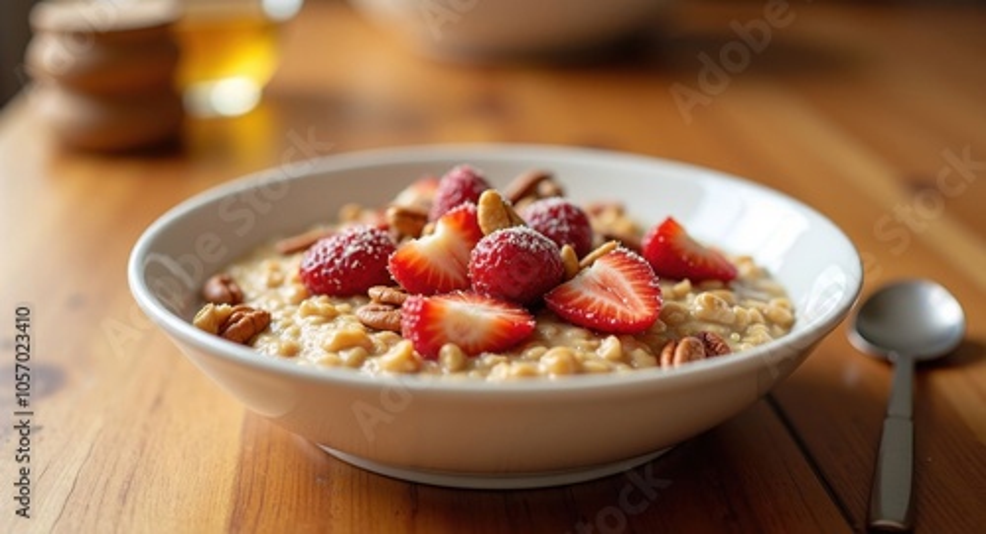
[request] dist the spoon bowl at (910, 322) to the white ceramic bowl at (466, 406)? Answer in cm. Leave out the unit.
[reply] 19.0
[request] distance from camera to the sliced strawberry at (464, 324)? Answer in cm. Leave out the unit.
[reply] 45.0
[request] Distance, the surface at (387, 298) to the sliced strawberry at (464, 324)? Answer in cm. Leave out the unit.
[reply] 3.3
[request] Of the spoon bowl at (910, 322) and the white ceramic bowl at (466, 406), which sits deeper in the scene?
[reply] spoon bowl
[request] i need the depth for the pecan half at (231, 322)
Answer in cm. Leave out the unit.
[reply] 47.7
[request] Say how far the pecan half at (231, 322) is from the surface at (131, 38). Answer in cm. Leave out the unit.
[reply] 27.2
